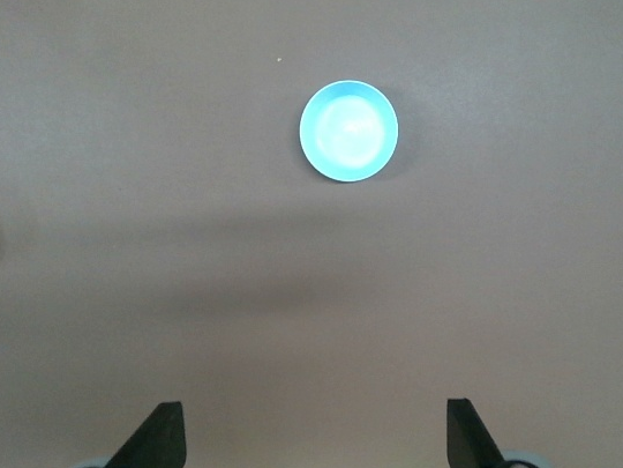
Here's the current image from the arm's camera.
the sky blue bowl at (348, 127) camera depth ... 57.4cm
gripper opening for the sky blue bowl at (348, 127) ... 12.0cm
